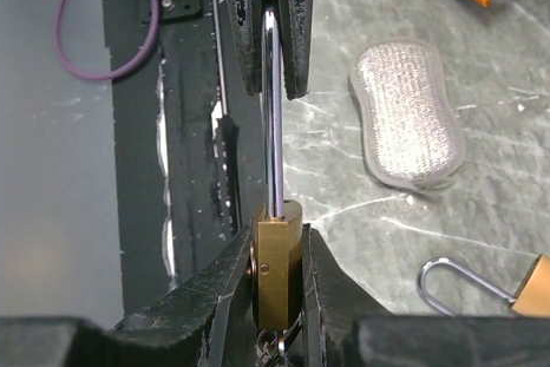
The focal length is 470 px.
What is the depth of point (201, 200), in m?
0.465
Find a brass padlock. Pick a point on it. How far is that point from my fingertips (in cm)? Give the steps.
Where the fingertips would meet: pixel (279, 239), depth: about 14.9 cm
Brass padlock: pixel (276, 255), depth: about 10.9 cm
Forward = object depth - fingertip depth = 10.9 - 14.9 = -4.0 cm
Right of the fingertips: about 0.1 cm
Down from the fingertips: about -0.1 cm
Total distance = sqrt(forward^2 + right^2 + down^2) = sqrt((-4.0)^2 + 0.1^2 + (-0.1)^2) = 4.0 cm
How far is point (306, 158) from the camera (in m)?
0.465
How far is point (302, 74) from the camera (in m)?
0.111
